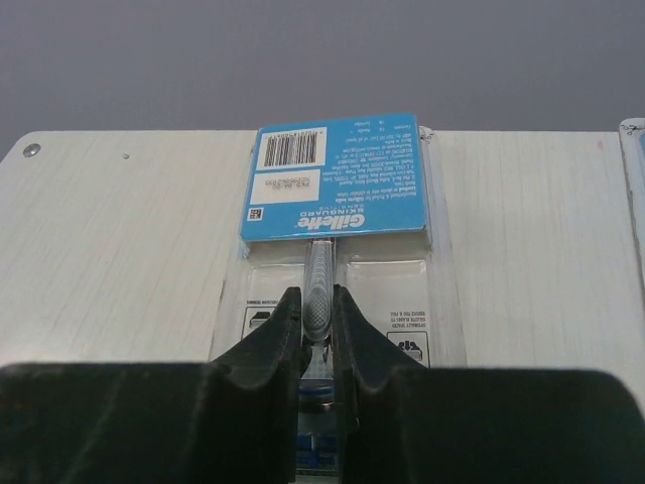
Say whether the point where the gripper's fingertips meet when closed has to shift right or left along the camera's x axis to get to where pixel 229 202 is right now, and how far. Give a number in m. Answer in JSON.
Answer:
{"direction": "left", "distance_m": 0.049}

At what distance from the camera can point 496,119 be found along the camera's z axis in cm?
29.2

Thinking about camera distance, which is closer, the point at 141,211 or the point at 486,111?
the point at 141,211

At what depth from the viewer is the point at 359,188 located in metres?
0.174

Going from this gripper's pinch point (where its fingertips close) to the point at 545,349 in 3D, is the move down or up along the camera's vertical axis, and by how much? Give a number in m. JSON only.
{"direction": "down", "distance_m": 0.019}

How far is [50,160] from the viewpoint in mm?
258

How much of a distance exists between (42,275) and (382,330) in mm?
179

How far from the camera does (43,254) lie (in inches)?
8.44

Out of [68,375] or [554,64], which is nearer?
[68,375]

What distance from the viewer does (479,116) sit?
0.294 m

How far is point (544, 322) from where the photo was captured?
15.2 centimetres

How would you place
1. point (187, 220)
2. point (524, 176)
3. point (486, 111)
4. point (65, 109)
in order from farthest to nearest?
1. point (65, 109)
2. point (486, 111)
3. point (187, 220)
4. point (524, 176)

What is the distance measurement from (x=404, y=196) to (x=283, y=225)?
0.053 metres

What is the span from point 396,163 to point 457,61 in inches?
5.33

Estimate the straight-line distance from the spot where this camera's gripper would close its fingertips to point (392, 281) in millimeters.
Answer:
38

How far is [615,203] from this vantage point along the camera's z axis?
173mm

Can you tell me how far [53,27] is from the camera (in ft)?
1.132

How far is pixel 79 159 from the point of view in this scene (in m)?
0.253

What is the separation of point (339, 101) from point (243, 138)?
11.9 centimetres

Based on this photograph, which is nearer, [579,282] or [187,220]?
[579,282]

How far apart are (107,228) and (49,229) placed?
1.49 inches

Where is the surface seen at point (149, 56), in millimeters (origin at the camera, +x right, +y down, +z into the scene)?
(-151, -165, 341)

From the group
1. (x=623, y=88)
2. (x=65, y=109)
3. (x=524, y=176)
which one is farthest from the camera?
(x=65, y=109)

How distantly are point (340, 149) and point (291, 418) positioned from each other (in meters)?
0.132

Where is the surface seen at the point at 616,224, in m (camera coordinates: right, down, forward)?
(0.126, -0.009, 0.168)

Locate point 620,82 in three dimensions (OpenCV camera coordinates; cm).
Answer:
(18.4, -10.2, 24.3)

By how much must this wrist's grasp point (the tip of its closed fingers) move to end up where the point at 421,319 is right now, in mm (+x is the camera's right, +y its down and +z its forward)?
(41, 10, 11)
